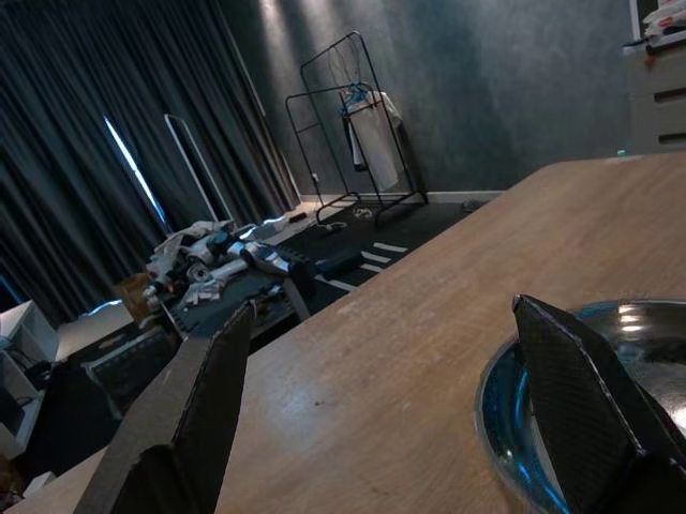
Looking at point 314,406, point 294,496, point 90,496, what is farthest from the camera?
point 314,406

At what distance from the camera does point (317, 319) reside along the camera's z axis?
0.55m

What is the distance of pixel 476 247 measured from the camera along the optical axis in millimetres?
564

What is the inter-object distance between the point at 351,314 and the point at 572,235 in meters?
0.27

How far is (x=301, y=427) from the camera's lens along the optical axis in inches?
14.61

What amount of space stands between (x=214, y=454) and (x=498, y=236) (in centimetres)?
54.9

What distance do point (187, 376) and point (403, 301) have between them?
44.2 centimetres

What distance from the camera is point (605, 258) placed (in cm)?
43.3

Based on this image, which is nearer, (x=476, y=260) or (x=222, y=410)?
(x=222, y=410)

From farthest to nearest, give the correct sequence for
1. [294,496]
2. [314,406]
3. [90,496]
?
[314,406] → [294,496] → [90,496]

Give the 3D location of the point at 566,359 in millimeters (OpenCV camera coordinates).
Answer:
(42, 20, 84)

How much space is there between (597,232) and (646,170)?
18.6cm

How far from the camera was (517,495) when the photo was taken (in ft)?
0.76

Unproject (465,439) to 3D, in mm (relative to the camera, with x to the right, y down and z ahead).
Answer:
(79, 123, 291)

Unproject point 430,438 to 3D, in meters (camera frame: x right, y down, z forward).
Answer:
(0.059, 0.128, 0.306)

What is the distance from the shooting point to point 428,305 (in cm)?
47.8

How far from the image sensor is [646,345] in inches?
11.11

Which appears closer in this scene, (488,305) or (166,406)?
(166,406)

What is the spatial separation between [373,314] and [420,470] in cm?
23.4

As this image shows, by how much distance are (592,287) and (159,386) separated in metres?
0.41

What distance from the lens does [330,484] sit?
0.30m

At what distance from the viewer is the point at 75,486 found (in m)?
0.41

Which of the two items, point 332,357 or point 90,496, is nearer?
point 90,496
